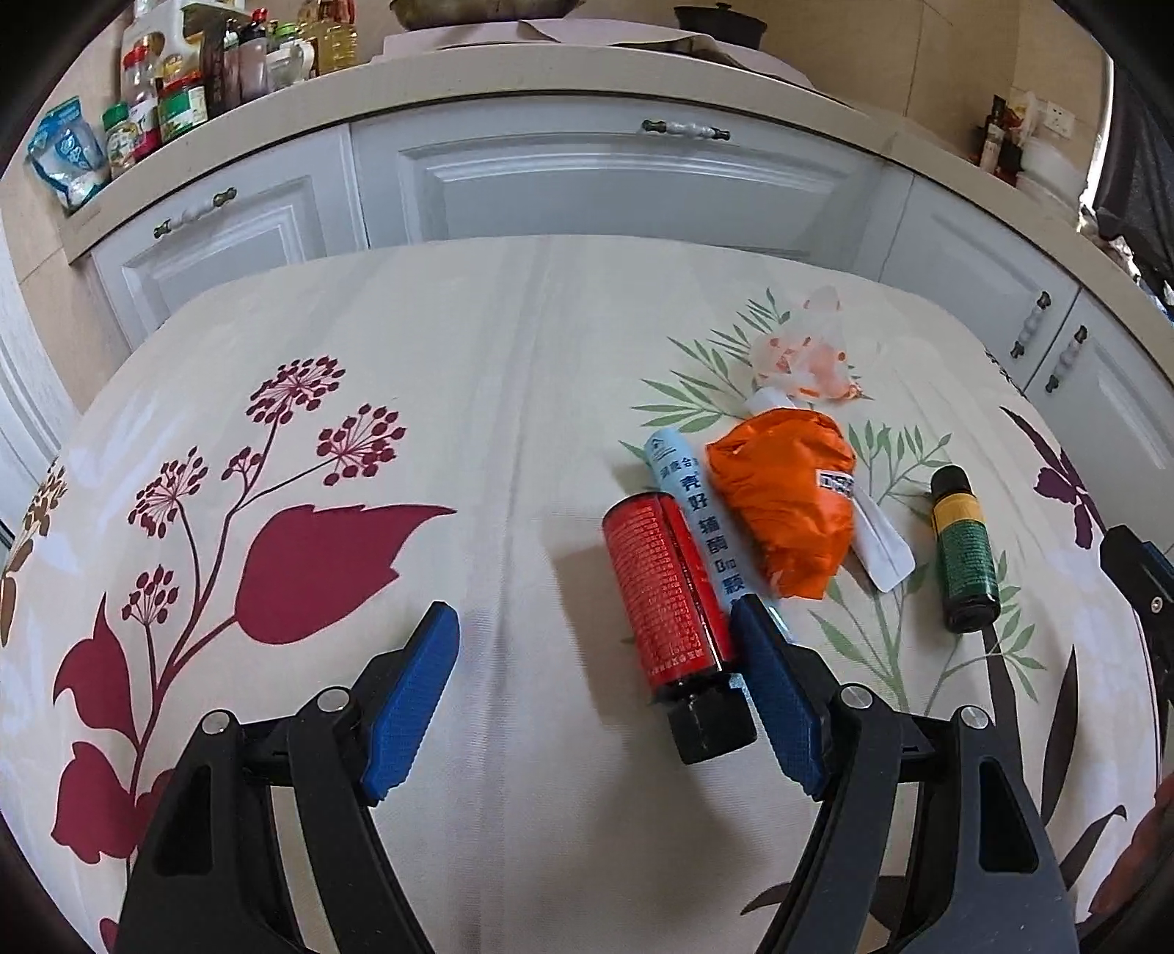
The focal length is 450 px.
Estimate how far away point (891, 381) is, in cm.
21.3
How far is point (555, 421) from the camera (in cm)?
17.3
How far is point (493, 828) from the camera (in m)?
0.086
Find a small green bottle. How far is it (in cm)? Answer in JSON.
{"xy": [968, 581], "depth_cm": 11.3}
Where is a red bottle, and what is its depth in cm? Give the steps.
Pixel: (674, 614)
Endpoints: (635, 638), (721, 611)
Size in pixels = sqrt((721 - 635)^2 + (638 - 611)^2) = 90 px
Actual size: about 2.3 cm
Depth = focal length * actual size / size in pixels = 450 * 2.3 / 90 = 11.5 cm
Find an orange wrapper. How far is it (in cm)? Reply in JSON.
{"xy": [784, 465], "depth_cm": 11.7}
